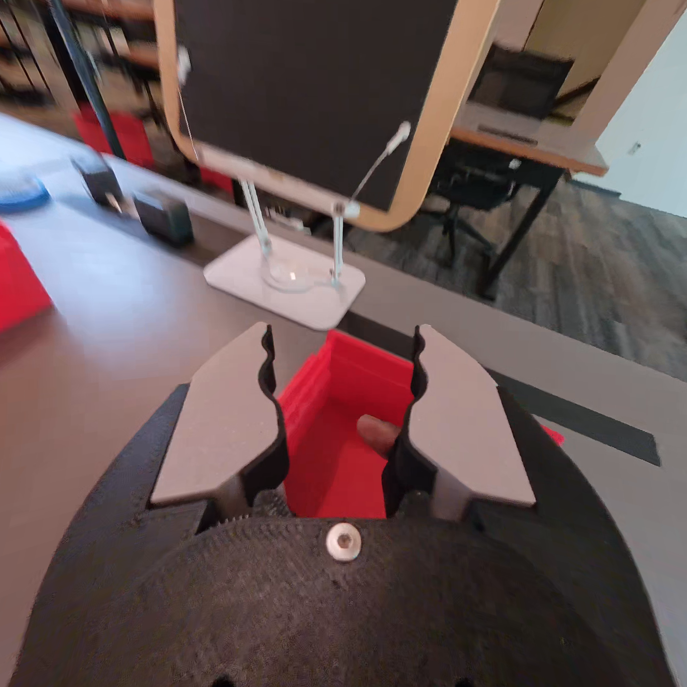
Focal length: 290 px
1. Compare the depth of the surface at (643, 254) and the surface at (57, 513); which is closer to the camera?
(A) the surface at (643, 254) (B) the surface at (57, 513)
B
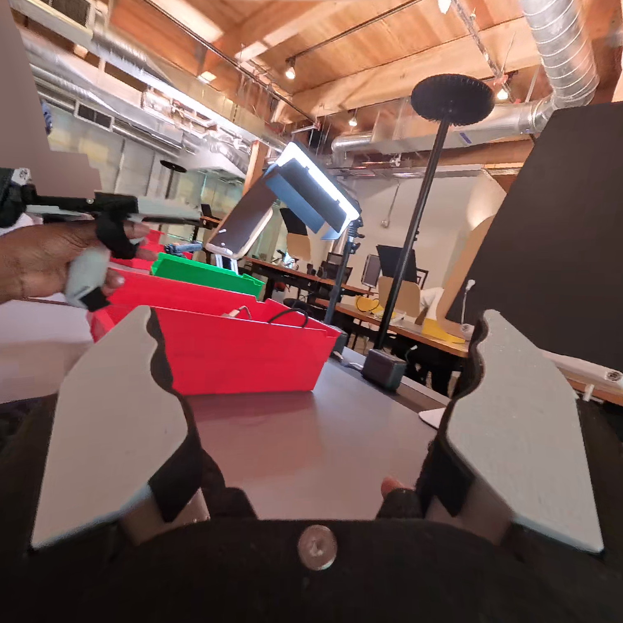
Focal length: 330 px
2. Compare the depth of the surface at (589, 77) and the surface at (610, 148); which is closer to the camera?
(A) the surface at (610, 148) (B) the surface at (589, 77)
A
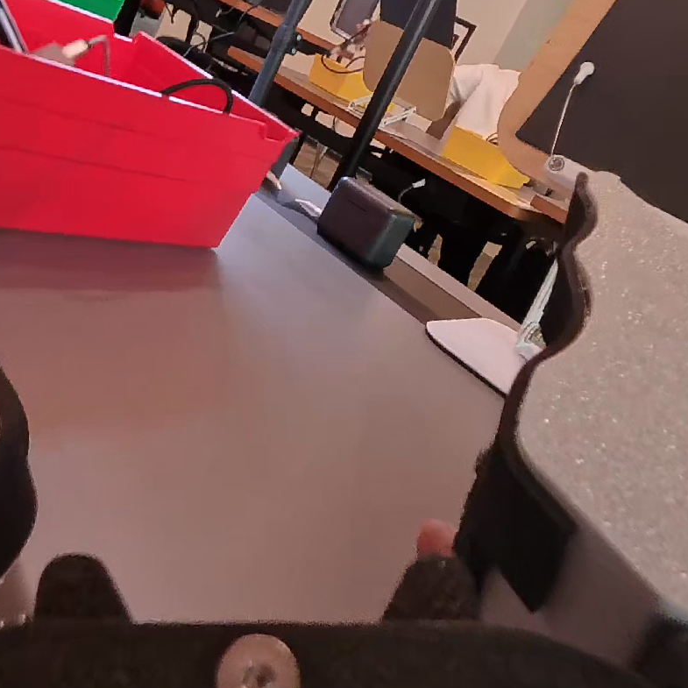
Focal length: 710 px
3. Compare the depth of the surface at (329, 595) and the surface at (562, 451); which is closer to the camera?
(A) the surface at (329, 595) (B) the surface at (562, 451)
B
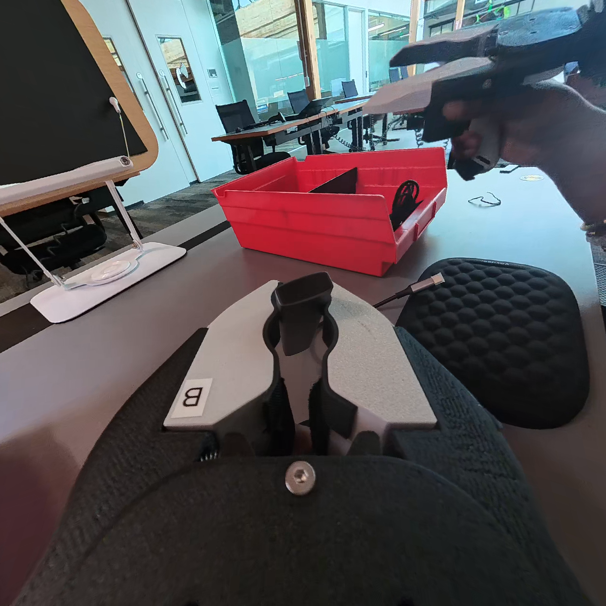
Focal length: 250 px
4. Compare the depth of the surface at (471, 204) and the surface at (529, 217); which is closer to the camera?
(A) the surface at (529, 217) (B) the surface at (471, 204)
A
